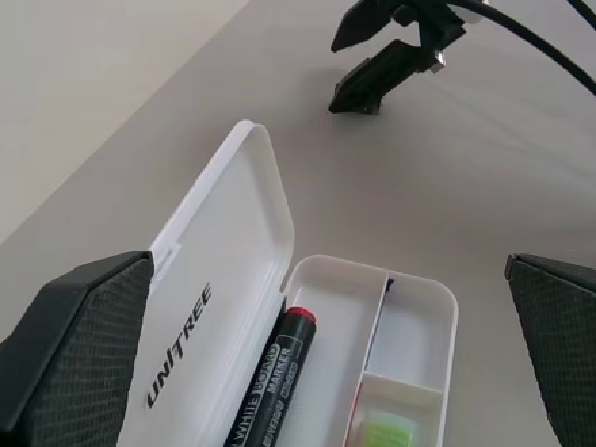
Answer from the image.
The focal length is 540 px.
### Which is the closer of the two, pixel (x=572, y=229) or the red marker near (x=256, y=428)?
the red marker near (x=256, y=428)

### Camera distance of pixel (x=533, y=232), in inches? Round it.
11 in

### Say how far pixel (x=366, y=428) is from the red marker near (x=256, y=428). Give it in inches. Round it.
2 in

